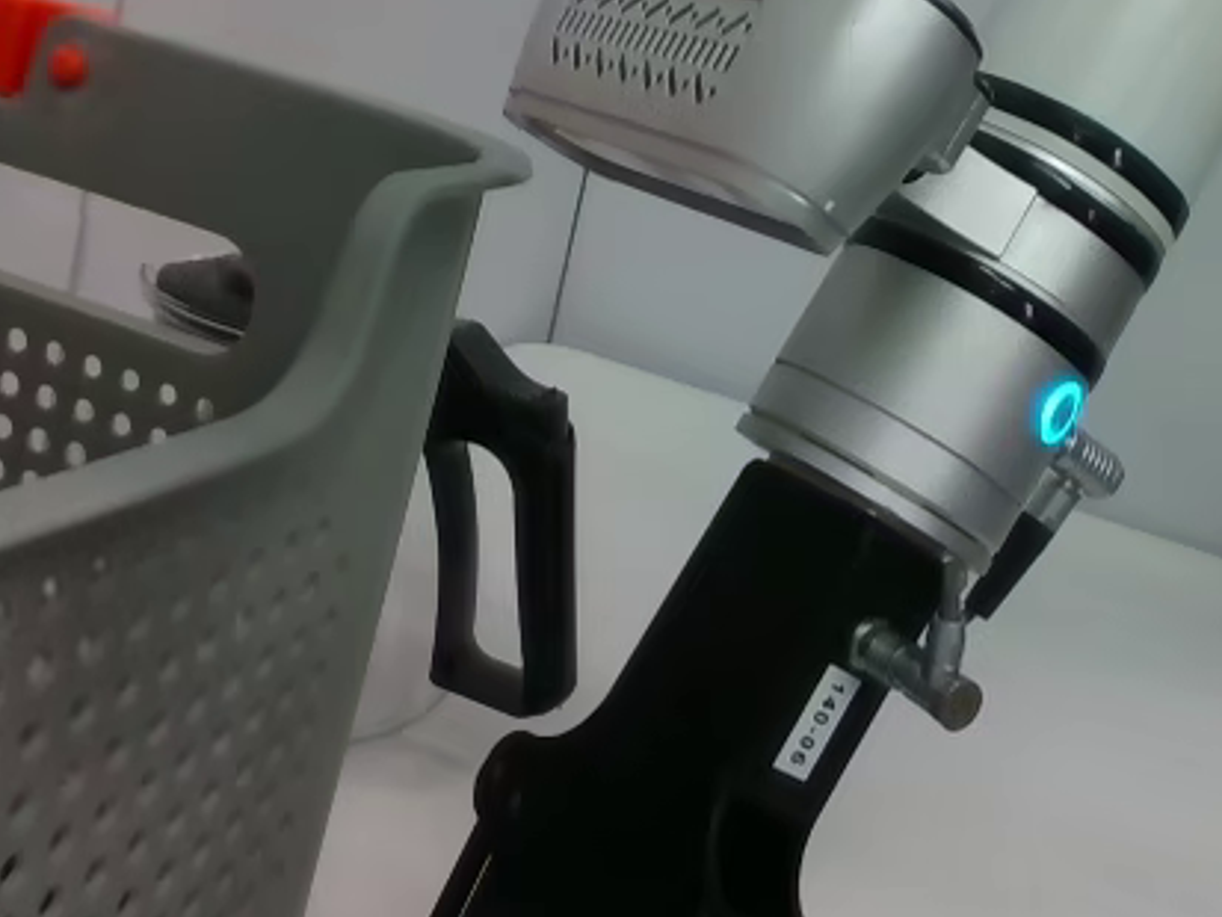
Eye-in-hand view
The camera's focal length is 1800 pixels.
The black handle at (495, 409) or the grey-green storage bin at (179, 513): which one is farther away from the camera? the black handle
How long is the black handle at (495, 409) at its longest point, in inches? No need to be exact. 4 inches
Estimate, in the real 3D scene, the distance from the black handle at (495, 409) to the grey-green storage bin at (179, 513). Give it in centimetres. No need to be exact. 22 centimetres
